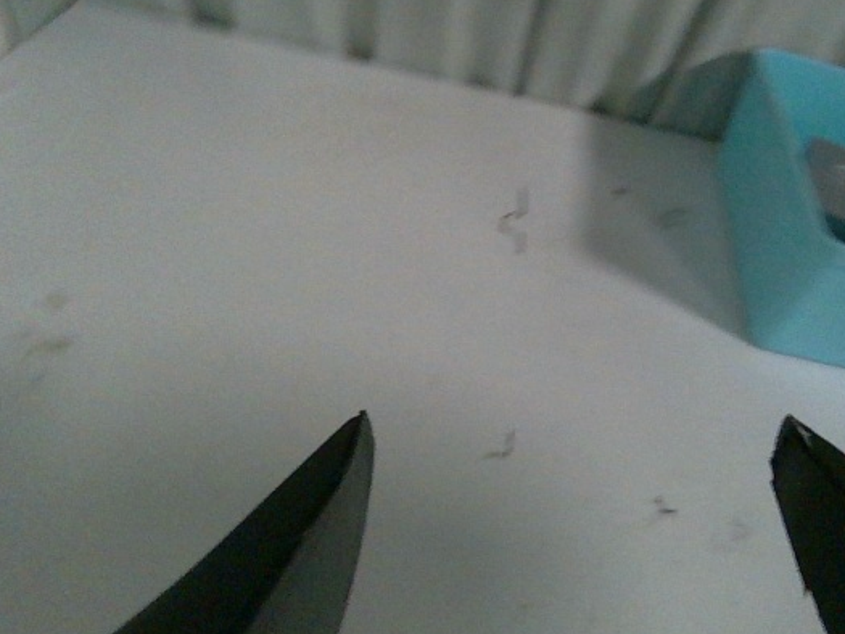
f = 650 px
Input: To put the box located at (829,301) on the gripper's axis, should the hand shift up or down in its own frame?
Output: down
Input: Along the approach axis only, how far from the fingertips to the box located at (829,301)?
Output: approximately 24.8 centimeters
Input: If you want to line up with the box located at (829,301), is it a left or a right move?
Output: right
